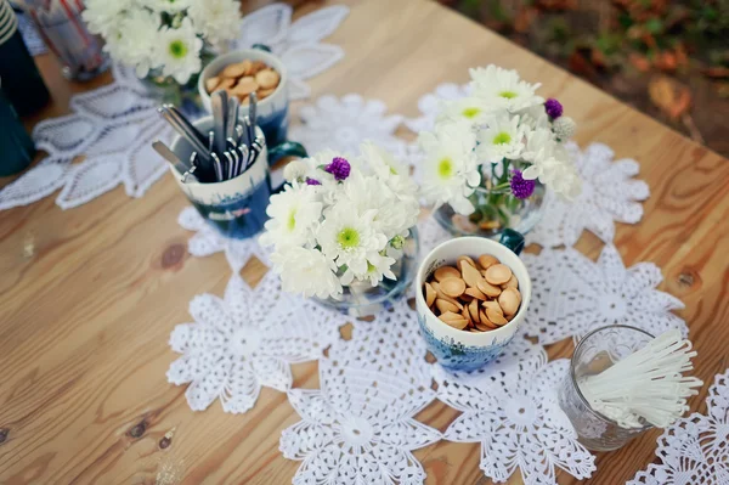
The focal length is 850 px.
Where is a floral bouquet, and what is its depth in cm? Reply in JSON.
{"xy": [496, 154], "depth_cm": 65.4}
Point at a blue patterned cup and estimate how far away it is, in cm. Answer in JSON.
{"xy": [462, 340], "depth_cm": 62.2}
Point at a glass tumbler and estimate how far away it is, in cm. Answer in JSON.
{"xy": [593, 365], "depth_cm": 65.7}
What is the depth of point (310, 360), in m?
0.70
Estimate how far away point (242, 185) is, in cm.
71.1
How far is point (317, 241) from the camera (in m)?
0.62
